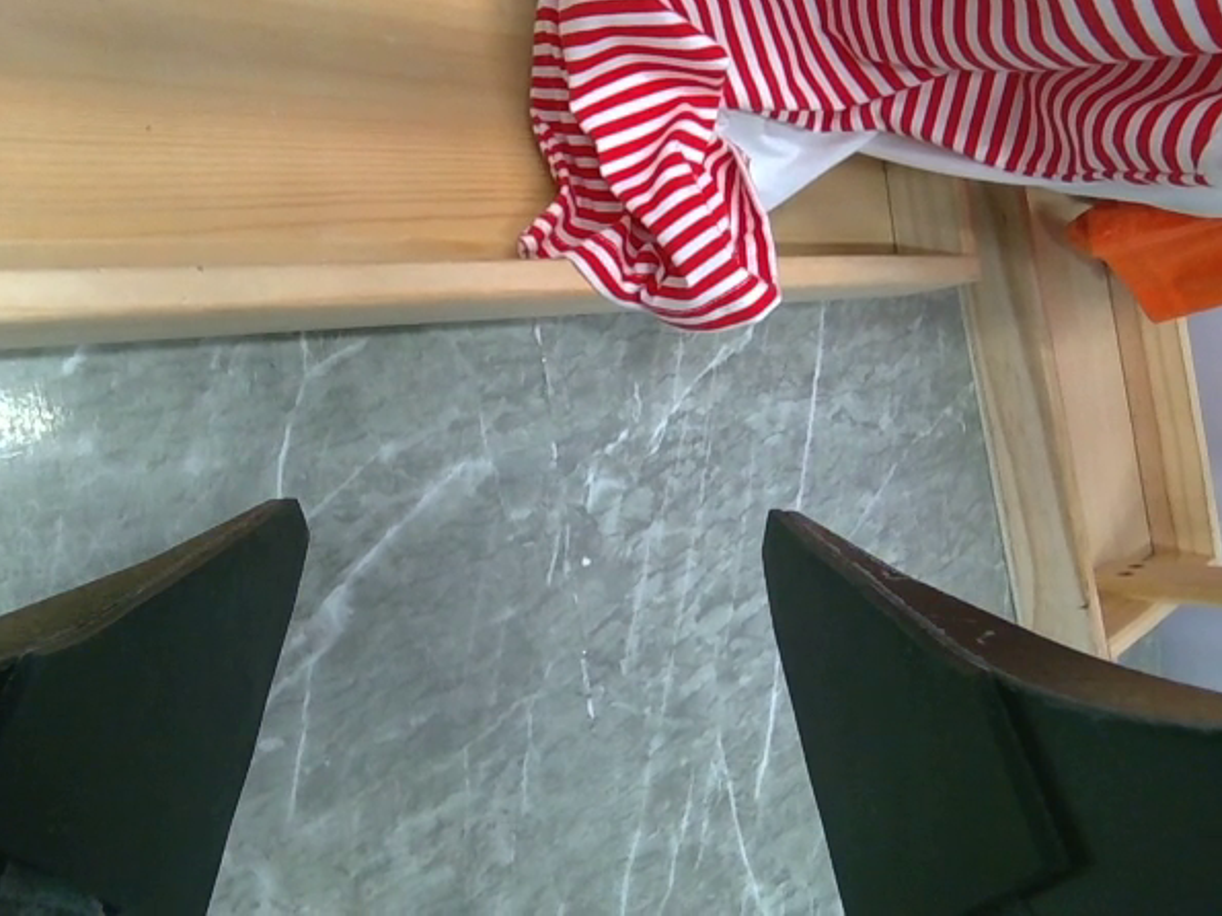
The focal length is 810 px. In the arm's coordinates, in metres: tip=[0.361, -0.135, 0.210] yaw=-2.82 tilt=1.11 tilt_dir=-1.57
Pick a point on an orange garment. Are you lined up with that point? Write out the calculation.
Orange garment: at (1153, 259)
Where the gripper would land if lowered straight down: (280, 527)
Offset right in the image ≈ 0.383 m
Offset up in the image ≈ 0.140 m
Image right, in the arm's axes = (cos(yaw), sin(yaw)) = (cos(-2.82), sin(-2.82)) = (-0.949, -0.316)
Image up, in the arm's axes = (-sin(yaw), cos(yaw)) = (0.316, -0.949)
Move = offset right · image right + offset up · image up = 0.383 · (-0.949, -0.316) + 0.140 · (0.316, -0.949) = (-0.319, -0.254) m
Target = tip + move = (0.361, -0.135) + (-0.319, -0.254) = (0.042, -0.389) m
Length of the move = √((-0.319)² + (-0.254)²) = 0.408 m
Lined up (within 0.02 m)? 0.408 ≥ 0.02, so no
